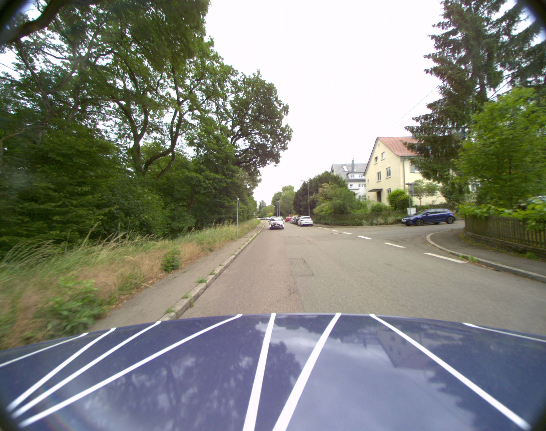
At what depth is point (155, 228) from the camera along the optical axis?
10.5 metres

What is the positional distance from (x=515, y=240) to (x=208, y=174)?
1630 centimetres

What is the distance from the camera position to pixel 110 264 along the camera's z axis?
4.62 meters

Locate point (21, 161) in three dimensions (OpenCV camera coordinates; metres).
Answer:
(-9.04, -2.00, 6.86)

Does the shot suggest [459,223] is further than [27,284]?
Yes

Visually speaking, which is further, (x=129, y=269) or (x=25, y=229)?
(x=25, y=229)

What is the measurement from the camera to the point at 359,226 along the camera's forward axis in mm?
20694

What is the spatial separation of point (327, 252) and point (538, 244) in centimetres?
589

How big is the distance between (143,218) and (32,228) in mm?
3542

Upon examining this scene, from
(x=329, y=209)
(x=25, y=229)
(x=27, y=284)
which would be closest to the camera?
(x=27, y=284)

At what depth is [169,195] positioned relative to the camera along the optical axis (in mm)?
24349

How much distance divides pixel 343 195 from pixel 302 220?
659 centimetres

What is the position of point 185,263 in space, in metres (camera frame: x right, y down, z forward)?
(-2.91, 1.50, 6.31)

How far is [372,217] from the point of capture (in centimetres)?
2077

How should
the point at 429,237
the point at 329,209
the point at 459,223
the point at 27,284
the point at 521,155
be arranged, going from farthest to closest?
the point at 329,209, the point at 459,223, the point at 429,237, the point at 521,155, the point at 27,284

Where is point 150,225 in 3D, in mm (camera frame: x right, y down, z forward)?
(-6545, 439, 10113)

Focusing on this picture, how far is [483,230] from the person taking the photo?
740cm

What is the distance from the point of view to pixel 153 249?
6246mm

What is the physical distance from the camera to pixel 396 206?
22.4m

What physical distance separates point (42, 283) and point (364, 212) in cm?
2397

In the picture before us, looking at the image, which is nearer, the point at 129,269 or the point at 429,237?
the point at 129,269

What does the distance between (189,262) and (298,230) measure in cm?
1397

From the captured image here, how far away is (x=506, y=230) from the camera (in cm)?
627
